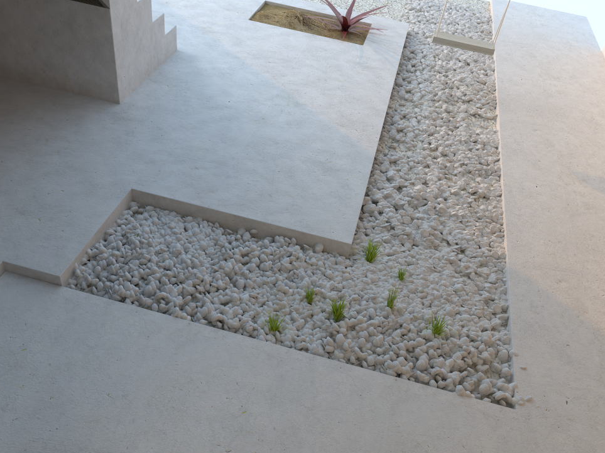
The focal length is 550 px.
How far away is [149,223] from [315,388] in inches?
49.9

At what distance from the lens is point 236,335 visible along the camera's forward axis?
2353 mm

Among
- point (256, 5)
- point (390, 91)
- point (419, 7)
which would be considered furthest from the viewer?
point (419, 7)

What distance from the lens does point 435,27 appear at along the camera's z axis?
5.65m

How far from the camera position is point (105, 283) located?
97.4 inches

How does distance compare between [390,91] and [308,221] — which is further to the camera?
[390,91]

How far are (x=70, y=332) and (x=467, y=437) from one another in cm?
166

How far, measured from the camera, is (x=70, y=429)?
6.30ft

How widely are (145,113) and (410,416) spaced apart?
246cm

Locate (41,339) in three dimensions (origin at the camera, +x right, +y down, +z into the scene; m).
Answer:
(-1.06, 0.46, 2.20)

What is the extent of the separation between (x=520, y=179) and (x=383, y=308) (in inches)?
64.5

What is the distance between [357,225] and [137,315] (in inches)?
51.8

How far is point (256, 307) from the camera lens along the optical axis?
99.5 inches

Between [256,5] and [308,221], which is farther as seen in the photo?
[256,5]

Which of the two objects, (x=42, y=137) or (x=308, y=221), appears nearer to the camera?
(x=308, y=221)

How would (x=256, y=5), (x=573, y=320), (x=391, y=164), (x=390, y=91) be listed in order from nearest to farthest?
(x=573, y=320) → (x=391, y=164) → (x=390, y=91) → (x=256, y=5)

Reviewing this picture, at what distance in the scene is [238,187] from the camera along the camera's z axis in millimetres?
3073

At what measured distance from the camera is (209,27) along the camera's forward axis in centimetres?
473

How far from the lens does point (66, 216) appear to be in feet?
8.87

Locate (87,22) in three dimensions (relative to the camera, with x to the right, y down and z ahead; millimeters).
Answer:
(-1240, -1170, 3307)

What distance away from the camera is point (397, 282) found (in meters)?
2.78

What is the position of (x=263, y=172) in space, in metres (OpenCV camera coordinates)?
(-0.22, -0.31, 3.22)

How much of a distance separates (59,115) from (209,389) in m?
2.13
